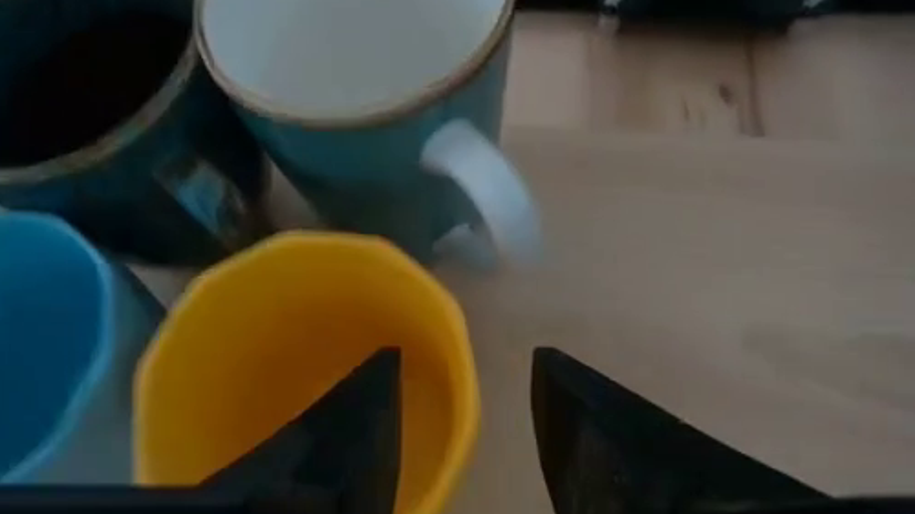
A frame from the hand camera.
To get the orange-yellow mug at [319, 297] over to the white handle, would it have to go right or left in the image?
right
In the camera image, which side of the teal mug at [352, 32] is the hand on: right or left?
right
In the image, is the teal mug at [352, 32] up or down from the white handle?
up
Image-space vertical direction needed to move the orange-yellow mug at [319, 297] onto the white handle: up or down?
up
